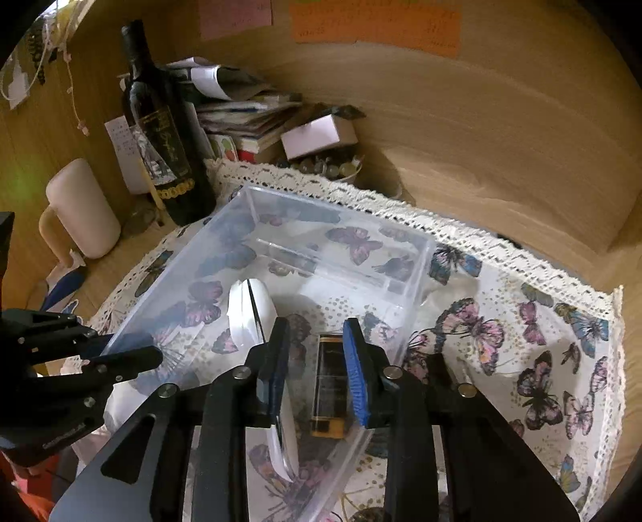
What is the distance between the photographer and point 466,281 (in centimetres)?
21.9

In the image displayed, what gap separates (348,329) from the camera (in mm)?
109

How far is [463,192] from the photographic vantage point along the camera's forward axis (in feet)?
0.91

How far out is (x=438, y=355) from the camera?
0.18 meters

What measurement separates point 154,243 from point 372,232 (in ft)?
0.95

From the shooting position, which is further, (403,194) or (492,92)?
(403,194)

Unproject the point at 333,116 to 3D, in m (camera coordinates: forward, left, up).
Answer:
(0.236, -0.020, 0.164)

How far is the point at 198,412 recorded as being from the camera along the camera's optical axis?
63 mm

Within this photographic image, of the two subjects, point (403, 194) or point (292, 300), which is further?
point (403, 194)

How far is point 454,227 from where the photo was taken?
0.24 metres

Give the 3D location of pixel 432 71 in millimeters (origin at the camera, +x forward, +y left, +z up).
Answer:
(189, -132, 219)

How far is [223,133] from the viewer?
259mm

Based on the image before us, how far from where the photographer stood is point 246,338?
0.519ft

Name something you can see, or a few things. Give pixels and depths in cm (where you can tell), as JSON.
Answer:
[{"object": "black-and-gold rectangular box", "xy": [329, 386], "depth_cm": 15.8}, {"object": "dark wine bottle", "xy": [165, 137], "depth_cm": 21.3}, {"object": "clear plastic bin", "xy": [336, 209]}, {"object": "cream mug", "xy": [82, 209]}, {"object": "wooden wall", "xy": [481, 121], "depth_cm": 20.2}]

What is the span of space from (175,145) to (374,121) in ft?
0.81

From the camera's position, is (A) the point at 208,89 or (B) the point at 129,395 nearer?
(B) the point at 129,395

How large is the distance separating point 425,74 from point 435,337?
27.9 centimetres

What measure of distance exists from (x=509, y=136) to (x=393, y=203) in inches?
6.99
